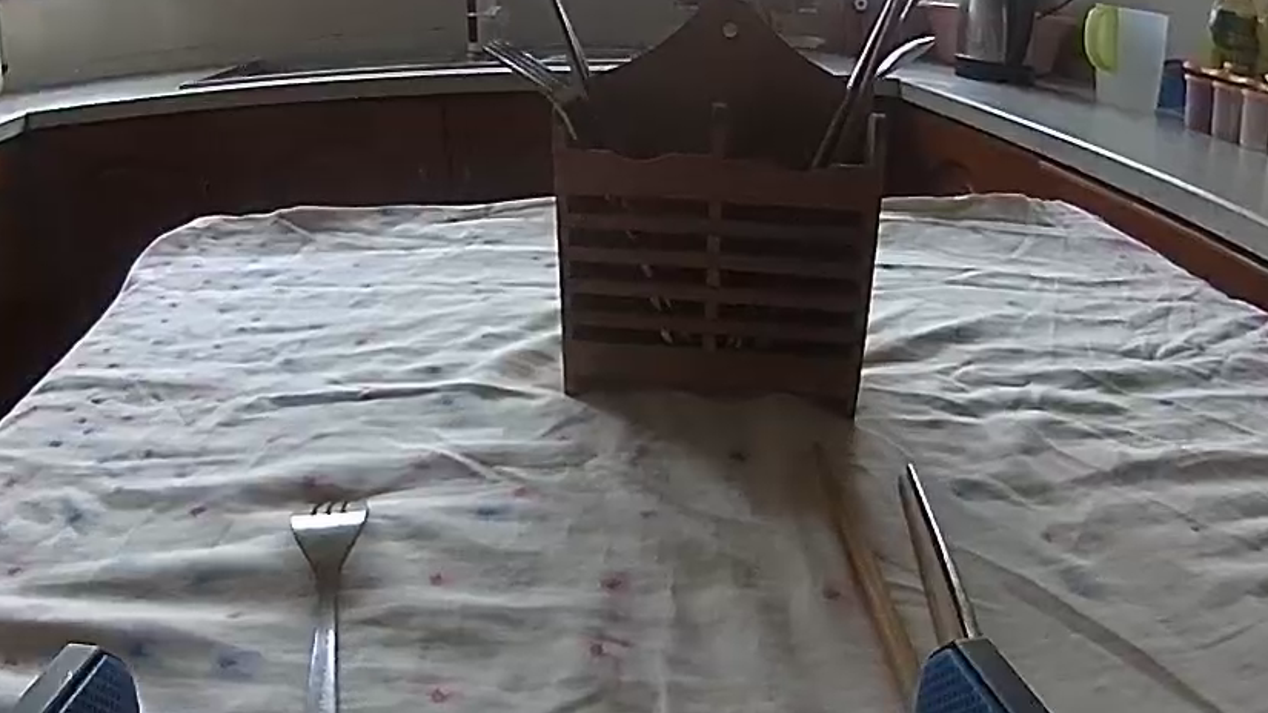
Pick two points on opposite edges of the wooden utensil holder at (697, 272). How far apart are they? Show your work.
Actual size ≈ 14.2 cm
Edges: (558, 257), (872, 266)
Apparent size = √((872 - 558)² + (266 - 257)²) = 314 px
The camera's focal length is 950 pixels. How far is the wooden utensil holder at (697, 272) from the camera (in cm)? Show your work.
Depth = focal length × actual size / apparent size = 950 × 14.2 / 314 = 43.0 cm
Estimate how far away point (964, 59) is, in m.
1.439
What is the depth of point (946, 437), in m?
0.400
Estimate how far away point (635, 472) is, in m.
0.382
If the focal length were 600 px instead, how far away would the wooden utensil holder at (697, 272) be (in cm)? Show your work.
Depth = focal length × actual size / apparent size = 600 × 14.2 / 314 = 27.1 cm
